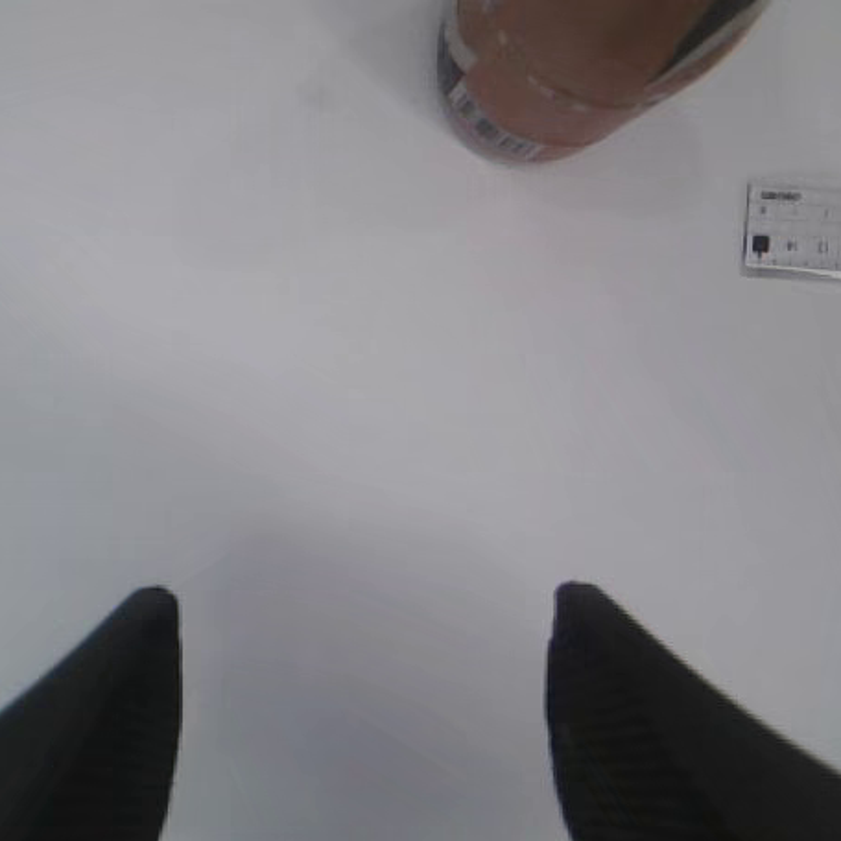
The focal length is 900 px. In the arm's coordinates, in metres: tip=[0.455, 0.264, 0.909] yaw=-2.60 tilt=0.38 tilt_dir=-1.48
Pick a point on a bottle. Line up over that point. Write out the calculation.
Bottle: at (543, 78)
Where the gripper would land: (273, 506)
Offset right in the image ≈ 0.055 m
Offset up in the image ≈ 0.106 m
Image right, in the arm's axes = (cos(yaw), sin(yaw)) = (cos(-2.60), sin(-2.60)) = (-0.857, -0.516)
Image up, in the arm's axes = (-sin(yaw), cos(yaw)) = (0.516, -0.857)
Move = offset right * image right + offset up * image up = 0.055 * (-0.857, -0.516) + 0.106 * (0.516, -0.857) = (0.008, -0.119) m
New position = tip + move = (0.455, 0.264) + (0.008, -0.119) = (0.463, 0.145) m
Length of the move = sqrt(0.008^2 + (-0.119)^2) = 0.119 m
Already lined up (within 0.02 m)? 0.119 >= 0.02, so no
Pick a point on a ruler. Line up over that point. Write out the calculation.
Ruler: at (817, 231)
Where the gripper would land: (273, 506)
Offset right in the image ≈ 0.170 m
Offset up in the image ≈ 0.085 m
Image right, in the arm's axes = (cos(yaw), sin(yaw)) = (cos(-2.60), sin(-2.60)) = (-0.857, -0.516)
Image up, in the arm's axes = (-sin(yaw), cos(yaw)) = (0.516, -0.857)
Move = offset right * image right + offset up * image up = 0.170 * (-0.857, -0.516) + 0.085 * (0.516, -0.857) = (-0.102, -0.161) m
New position = tip + move = (0.455, 0.264) + (-0.102, -0.161) = (0.353, 0.103) m
Length of the move = sqrt((-0.102)^2 + (-0.161)^2) = 0.191 m
Already lined up (within 0.02 m)? 0.191 >= 0.02, so no
